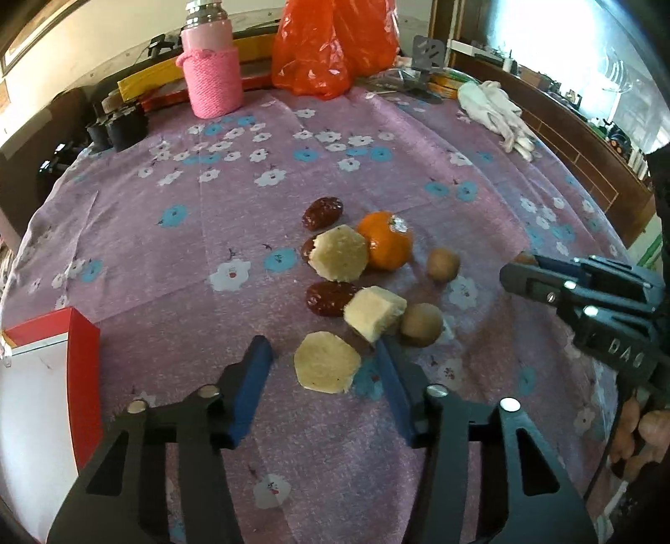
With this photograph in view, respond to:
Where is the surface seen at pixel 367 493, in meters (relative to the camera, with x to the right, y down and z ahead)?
(0.021, 0.100, 0.085)

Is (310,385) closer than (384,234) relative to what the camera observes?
Yes

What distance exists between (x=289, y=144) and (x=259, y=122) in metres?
0.074

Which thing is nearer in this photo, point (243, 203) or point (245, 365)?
point (245, 365)

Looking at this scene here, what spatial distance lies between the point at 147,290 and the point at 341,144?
215 millimetres

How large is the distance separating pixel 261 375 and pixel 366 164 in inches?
7.65

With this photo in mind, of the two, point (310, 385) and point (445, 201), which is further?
point (445, 201)

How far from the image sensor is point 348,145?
0.767ft

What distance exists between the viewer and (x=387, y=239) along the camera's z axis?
0.137 m

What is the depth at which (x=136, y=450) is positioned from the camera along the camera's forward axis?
0.144 feet

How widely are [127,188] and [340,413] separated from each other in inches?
11.05

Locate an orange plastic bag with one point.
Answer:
[335, 46]

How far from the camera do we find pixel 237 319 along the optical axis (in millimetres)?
134

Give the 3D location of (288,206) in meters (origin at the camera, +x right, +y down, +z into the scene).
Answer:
(-0.024, -0.049, 0.183)

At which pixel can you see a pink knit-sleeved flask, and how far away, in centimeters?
(214, 80), 24.2 centimeters

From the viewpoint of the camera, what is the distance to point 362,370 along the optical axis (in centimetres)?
12.0

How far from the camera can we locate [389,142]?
243 millimetres

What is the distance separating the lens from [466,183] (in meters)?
0.198

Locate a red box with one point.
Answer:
(84, 368)

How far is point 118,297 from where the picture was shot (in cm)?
13.7
